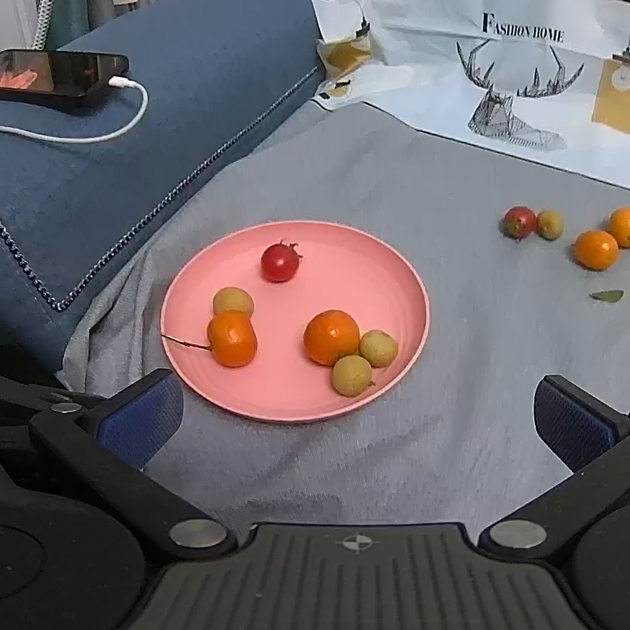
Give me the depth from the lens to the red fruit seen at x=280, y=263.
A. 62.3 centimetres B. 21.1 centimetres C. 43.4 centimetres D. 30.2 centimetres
C.
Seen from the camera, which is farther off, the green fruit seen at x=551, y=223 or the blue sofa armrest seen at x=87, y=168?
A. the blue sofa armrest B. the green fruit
B.
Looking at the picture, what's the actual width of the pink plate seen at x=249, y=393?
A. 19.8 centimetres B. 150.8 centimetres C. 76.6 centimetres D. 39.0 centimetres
A.
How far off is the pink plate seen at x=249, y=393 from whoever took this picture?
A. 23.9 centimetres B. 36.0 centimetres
B.
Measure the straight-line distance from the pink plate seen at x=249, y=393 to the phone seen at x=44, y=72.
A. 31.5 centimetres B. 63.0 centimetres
A.
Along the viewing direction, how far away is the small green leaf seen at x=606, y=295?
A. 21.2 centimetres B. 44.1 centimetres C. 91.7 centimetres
B.
